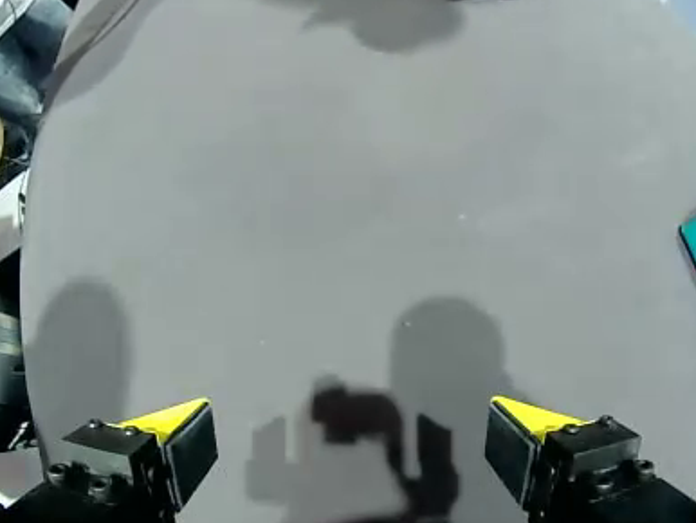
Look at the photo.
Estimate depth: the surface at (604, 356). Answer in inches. The depth is 8.8 inches.
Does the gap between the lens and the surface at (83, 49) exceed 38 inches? no
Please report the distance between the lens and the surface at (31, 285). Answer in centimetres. Its depth is about 28.9 centimetres.
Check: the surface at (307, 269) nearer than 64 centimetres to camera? yes
